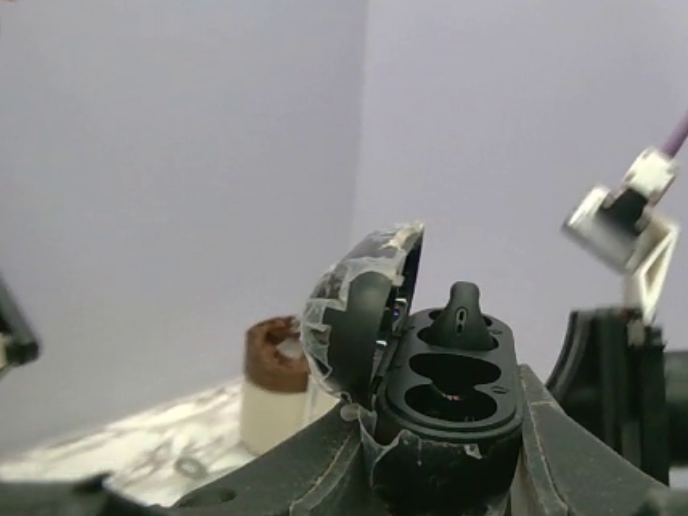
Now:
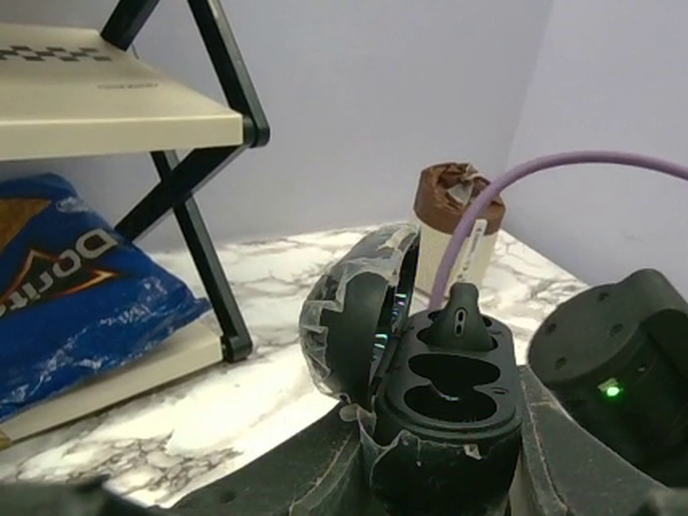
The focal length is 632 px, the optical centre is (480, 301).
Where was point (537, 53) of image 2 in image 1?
[354, 188]
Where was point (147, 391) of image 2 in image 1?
out of view
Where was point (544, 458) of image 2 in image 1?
on the gripper
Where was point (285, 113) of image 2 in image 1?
[81, 297]
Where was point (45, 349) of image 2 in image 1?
out of view
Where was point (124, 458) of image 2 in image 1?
out of view
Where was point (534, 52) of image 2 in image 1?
[350, 187]
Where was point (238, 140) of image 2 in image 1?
out of view
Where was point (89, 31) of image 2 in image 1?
out of view
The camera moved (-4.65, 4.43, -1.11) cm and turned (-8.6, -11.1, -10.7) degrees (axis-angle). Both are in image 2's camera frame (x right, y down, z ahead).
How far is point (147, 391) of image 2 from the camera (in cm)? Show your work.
In image 1: out of view, so can't triangulate
Estimated depth ≈ 51.7 cm
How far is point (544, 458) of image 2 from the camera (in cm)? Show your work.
In image 1: it moves with the camera, so can't triangulate
Estimated depth ≈ 9.0 cm
